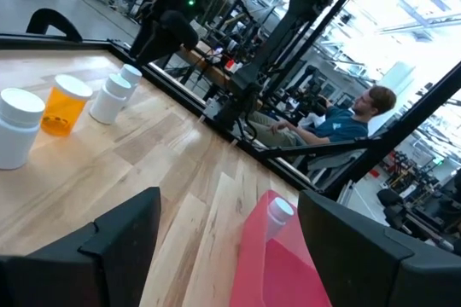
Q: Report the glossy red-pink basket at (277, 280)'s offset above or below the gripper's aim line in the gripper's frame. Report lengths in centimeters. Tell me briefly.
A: Target offset 24.4cm down.
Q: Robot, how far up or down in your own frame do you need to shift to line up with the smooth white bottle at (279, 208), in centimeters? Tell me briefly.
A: That's 15.9cm down, gripper frame.
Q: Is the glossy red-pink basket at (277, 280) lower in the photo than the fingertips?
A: Yes.
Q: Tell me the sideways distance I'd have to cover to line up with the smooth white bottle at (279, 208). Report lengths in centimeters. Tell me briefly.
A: Around 9.5cm right.
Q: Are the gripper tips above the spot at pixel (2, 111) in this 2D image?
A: No.
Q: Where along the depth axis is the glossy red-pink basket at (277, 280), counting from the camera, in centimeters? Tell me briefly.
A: About 39.0cm.
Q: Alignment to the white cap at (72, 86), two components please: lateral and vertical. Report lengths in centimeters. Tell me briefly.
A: Shift it 17.4cm left and 2.1cm up.
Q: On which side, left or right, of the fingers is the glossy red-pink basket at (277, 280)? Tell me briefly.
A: Going by the photo, right.
